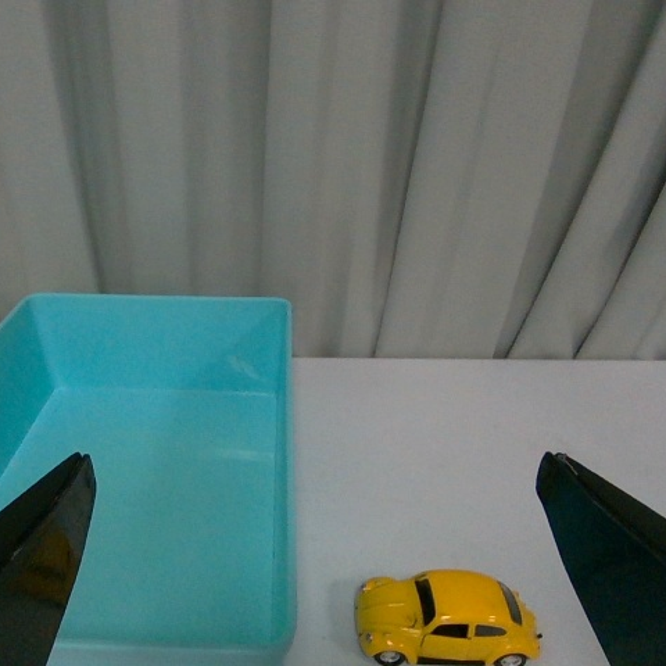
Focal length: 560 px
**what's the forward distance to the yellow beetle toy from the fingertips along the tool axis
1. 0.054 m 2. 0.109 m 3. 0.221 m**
2.

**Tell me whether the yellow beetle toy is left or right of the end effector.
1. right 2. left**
1.

